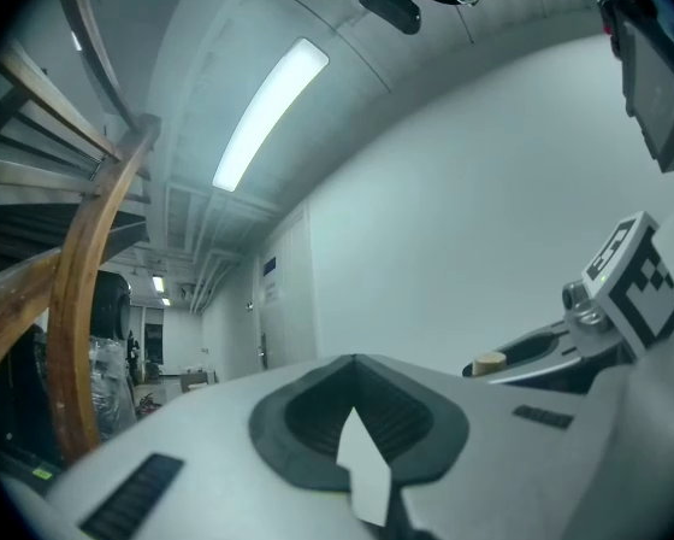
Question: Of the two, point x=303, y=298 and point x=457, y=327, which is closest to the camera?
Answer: Point x=457, y=327

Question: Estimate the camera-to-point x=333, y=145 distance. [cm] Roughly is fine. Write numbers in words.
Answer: One hundred nine centimetres

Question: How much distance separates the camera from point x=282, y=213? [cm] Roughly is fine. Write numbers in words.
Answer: One hundred forty-six centimetres

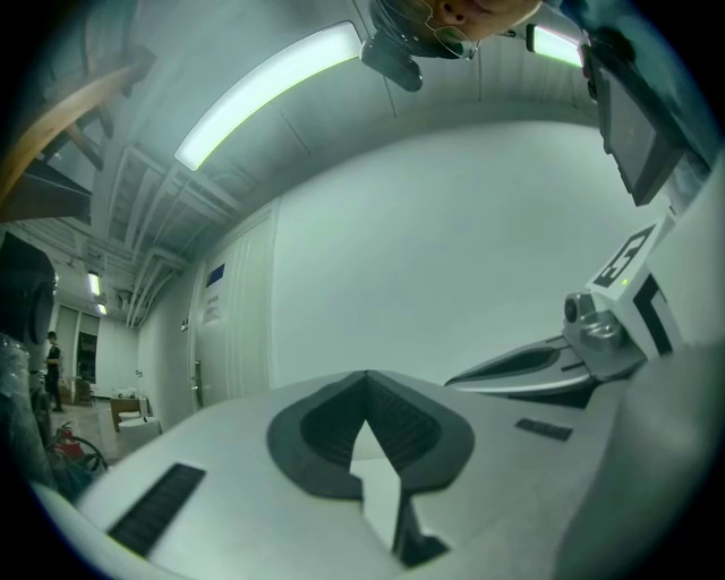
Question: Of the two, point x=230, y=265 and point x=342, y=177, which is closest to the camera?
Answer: Point x=342, y=177

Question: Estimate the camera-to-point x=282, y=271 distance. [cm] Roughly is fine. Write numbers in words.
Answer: Fifty-eight centimetres

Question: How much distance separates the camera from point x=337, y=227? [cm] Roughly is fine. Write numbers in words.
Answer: Fifty-four centimetres

